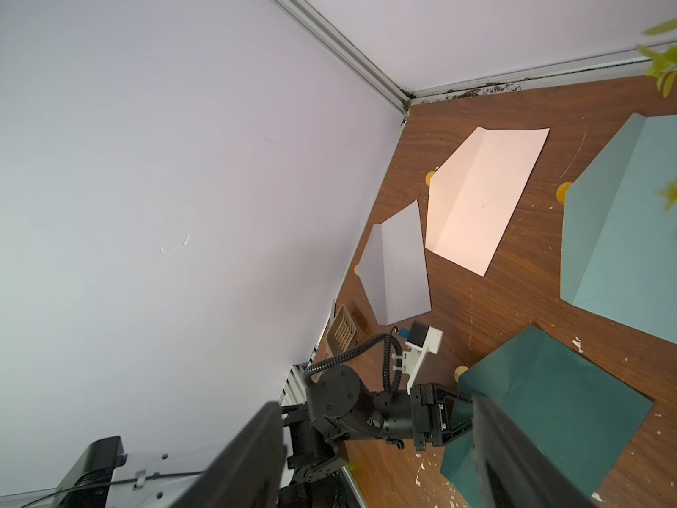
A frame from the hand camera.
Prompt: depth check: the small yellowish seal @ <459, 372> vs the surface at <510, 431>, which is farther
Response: small yellowish seal @ <459, 372>

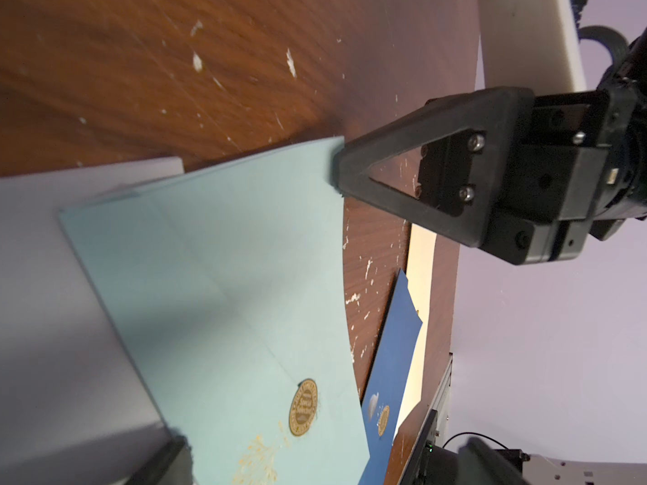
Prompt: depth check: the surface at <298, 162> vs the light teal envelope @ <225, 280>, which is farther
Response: surface at <298, 162>

